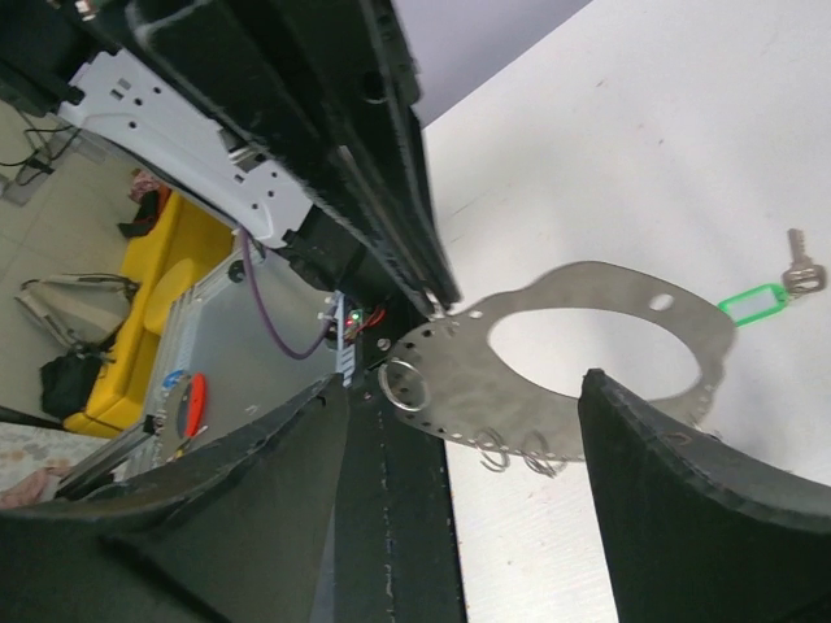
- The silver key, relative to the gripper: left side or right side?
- Right.
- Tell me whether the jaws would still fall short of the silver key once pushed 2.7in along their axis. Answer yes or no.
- Yes.
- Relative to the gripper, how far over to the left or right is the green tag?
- Right 7.8in.
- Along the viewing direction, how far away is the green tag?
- 14.7in.
